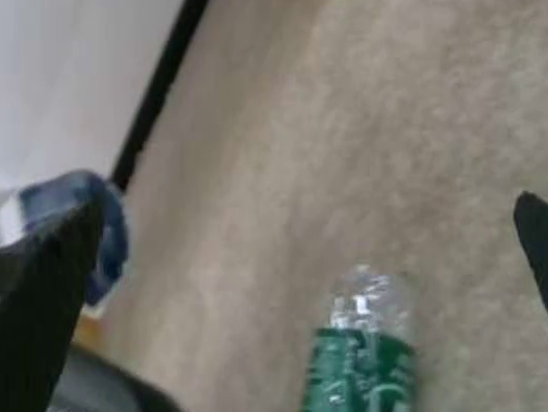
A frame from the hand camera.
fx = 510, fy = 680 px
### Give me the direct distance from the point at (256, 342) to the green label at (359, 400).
198 mm

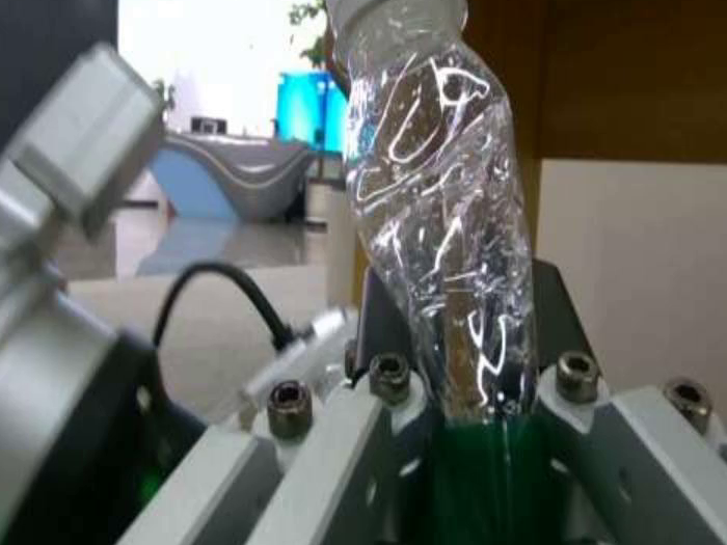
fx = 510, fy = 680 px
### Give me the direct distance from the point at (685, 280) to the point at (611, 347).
161 mm

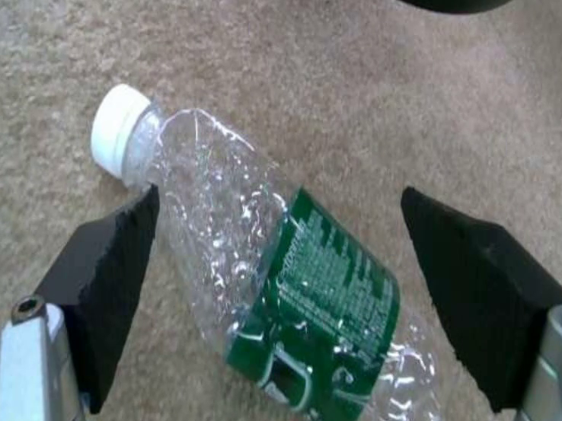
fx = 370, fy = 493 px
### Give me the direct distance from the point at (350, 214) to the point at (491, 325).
140 mm

